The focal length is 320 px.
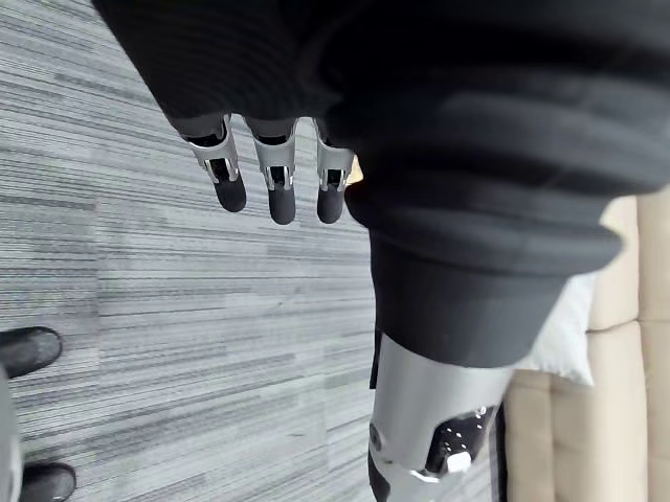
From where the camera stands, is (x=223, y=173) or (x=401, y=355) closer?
(x=401, y=355)

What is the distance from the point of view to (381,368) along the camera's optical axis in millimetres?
91

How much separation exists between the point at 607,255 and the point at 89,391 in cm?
64.6

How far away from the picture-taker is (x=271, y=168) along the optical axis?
6.30 inches

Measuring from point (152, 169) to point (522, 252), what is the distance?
2.038 ft

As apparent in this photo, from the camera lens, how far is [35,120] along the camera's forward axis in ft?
1.521

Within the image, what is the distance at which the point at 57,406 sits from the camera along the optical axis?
0.463 metres

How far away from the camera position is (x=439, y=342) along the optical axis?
75 mm

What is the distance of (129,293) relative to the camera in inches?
20.60

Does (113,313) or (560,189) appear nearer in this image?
(560,189)

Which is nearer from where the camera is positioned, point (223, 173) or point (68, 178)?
point (223, 173)

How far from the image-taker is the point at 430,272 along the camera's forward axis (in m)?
0.068

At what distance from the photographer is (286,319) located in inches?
27.44

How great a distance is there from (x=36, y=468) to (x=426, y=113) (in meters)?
0.679

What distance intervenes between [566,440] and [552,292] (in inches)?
57.52

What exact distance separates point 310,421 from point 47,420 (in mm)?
469

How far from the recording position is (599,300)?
3.577 feet

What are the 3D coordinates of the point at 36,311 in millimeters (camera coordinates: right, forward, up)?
(-442, 456, -73)

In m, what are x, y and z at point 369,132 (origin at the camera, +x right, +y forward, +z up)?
(0.005, 0.064, 0.026)

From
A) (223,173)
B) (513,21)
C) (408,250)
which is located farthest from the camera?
(223,173)

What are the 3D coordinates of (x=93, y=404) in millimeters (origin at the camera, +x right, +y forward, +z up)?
(-386, 491, -223)

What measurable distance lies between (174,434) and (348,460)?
439 mm

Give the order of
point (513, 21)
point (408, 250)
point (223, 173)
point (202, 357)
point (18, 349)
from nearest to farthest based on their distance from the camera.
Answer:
point (513, 21), point (408, 250), point (223, 173), point (18, 349), point (202, 357)
